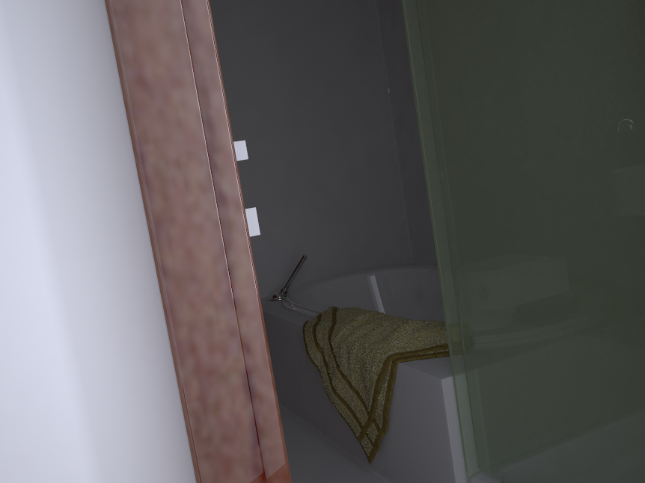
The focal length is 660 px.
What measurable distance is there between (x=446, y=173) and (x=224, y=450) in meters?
1.25

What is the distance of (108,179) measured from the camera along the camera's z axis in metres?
0.57

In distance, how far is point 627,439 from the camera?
1.31m

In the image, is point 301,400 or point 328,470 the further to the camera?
point 301,400

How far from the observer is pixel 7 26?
1.75ft

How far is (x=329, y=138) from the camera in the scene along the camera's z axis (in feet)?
11.7

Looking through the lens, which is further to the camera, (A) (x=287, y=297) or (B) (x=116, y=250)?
(A) (x=287, y=297)

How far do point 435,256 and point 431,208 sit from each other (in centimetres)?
191

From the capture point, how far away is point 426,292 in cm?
335

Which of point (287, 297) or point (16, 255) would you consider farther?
point (287, 297)

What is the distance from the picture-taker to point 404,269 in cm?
345

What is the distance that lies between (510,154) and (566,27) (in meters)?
0.30

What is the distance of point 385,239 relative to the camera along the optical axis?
3737mm

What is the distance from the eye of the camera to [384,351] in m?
2.05

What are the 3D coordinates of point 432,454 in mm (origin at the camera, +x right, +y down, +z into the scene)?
(316, 615, 1908)

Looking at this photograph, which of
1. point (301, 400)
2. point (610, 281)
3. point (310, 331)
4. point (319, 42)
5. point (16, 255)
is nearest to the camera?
point (16, 255)

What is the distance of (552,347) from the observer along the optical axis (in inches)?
57.5

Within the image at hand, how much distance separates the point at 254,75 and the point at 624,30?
8.00 ft

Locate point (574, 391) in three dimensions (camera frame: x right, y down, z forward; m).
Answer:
(0.54, 0.32, 1.43)

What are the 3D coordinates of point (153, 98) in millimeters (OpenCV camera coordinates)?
(-136, -115, 533)

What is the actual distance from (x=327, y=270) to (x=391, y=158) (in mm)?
732

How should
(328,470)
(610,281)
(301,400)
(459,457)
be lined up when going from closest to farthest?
(610,281) < (459,457) < (328,470) < (301,400)

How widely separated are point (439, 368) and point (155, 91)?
1.51 metres
